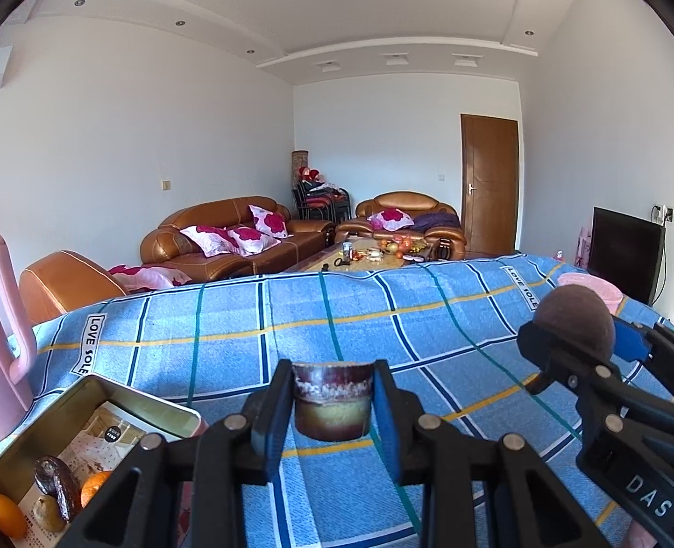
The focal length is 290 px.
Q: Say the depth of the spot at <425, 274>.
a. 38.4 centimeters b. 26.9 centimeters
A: a
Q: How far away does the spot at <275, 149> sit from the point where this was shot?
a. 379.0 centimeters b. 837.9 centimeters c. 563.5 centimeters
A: a
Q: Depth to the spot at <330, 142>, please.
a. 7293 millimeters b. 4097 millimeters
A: b
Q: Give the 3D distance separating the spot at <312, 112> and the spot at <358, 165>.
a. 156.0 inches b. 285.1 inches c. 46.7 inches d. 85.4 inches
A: c
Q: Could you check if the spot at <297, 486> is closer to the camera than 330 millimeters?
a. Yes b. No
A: a
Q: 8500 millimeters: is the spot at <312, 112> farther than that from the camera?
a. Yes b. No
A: b
